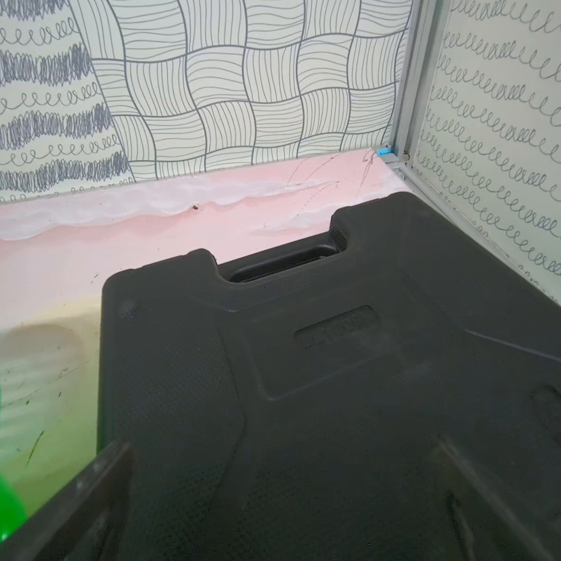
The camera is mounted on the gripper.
Is the arm lined up on the black plastic tool case at x=291, y=367, give or take 0.024 metres? Return JSON. Answer: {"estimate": true}
Does the TCP fall short of the black plastic tool case at x=291, y=367 after 0.03 metres along its heading? Return JSON. Answer: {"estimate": true}
